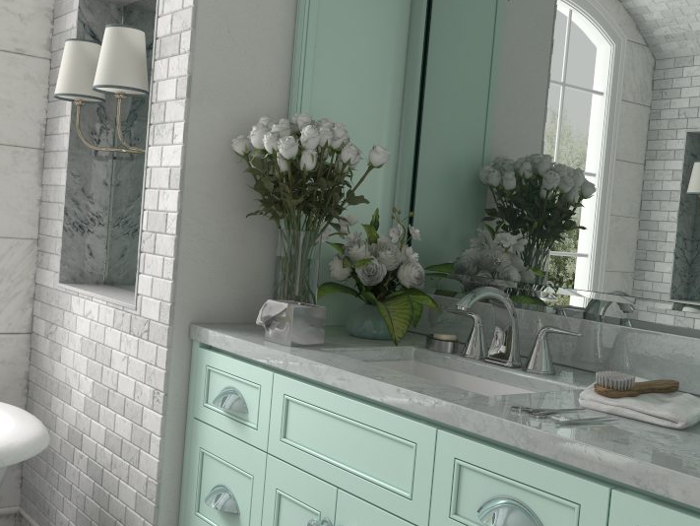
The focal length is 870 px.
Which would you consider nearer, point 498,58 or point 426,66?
point 498,58

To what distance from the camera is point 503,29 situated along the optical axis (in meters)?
2.64

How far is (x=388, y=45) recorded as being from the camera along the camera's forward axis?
2.90 m

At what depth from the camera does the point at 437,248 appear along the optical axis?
9.24 feet

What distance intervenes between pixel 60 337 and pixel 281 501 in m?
1.42

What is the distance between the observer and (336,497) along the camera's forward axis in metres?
2.02

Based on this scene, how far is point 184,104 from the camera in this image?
8.27 ft

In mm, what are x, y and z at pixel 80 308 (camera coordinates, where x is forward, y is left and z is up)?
(3096, 974, -165)

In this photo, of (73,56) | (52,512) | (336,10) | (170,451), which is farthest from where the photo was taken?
(52,512)

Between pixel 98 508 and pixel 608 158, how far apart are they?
1960mm

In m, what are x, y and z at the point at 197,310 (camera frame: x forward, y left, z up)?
(2.60, 0.46, -0.14)

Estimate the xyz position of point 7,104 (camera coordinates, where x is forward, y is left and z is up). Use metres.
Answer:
(3.36, 1.35, 0.62)

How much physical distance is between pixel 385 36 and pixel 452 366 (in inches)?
45.0

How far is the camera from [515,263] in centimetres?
257

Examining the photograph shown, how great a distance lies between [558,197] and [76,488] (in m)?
1.93

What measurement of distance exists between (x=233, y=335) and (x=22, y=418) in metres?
0.88

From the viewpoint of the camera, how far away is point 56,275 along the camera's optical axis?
330 cm

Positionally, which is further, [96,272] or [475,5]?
[96,272]

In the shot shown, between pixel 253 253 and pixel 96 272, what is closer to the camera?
pixel 253 253

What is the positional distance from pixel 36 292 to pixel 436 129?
5.77 ft

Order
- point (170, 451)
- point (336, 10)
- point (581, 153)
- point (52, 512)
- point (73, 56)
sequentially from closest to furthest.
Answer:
point (581, 153) → point (170, 451) → point (336, 10) → point (73, 56) → point (52, 512)

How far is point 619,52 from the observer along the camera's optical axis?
7.62 feet

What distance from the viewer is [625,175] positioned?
90.4 inches
